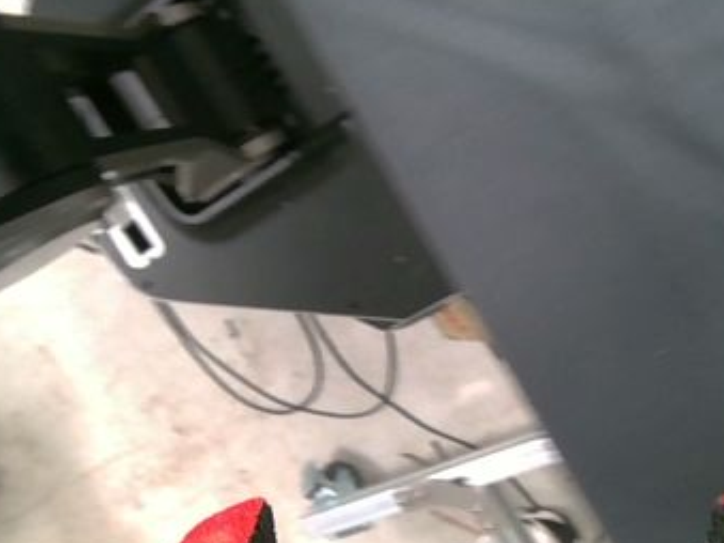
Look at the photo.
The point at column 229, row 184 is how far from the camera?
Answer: 0.90 meters from the camera.
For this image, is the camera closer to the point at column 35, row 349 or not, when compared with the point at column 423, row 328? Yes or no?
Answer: No.
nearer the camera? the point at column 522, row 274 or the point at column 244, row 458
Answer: The point at column 522, row 274 is nearer.
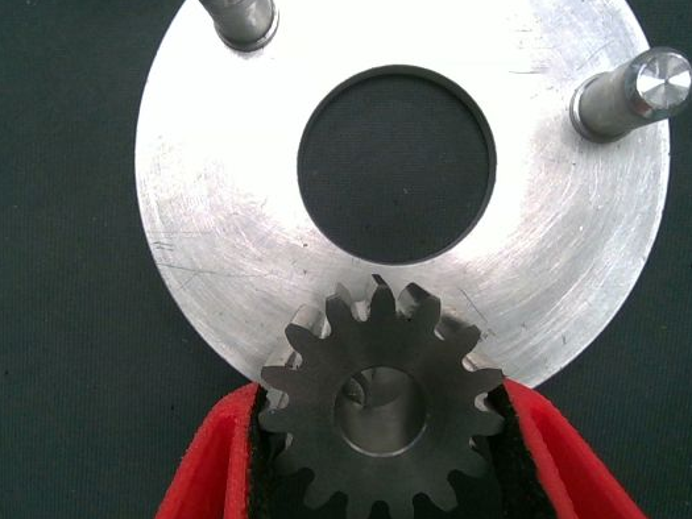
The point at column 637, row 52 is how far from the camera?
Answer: 0.13 meters from the camera.
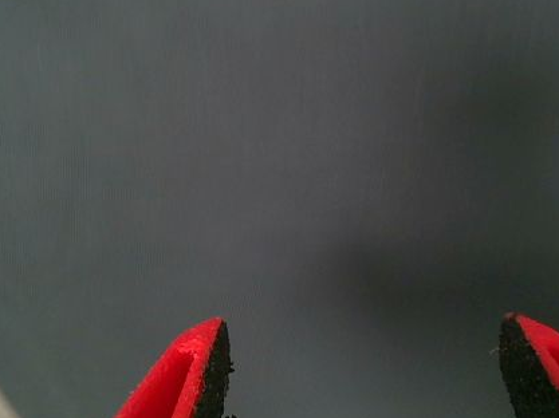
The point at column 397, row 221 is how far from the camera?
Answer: 0.16 meters from the camera.
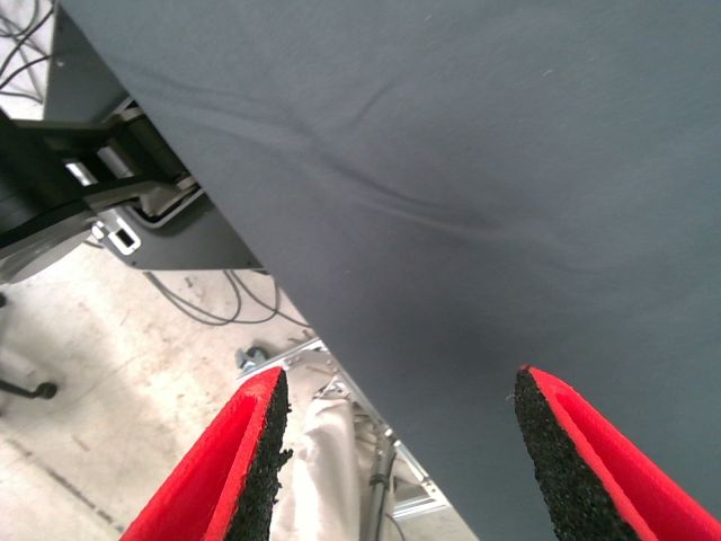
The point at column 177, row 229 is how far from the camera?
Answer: 0.89 meters from the camera.
